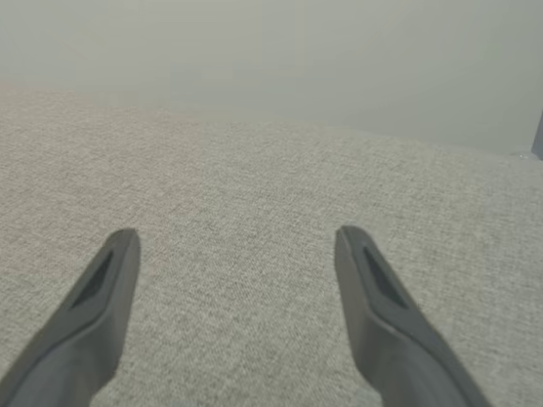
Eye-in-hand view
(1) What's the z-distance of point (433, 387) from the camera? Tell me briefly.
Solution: Point (433, 387) sits about 7.1 cm away.
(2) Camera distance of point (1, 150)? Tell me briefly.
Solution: Point (1, 150) sits about 25.4 cm away.
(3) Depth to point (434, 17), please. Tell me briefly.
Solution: The depth is 49.3 cm.
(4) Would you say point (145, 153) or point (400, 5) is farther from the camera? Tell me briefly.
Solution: Point (400, 5) is further away.
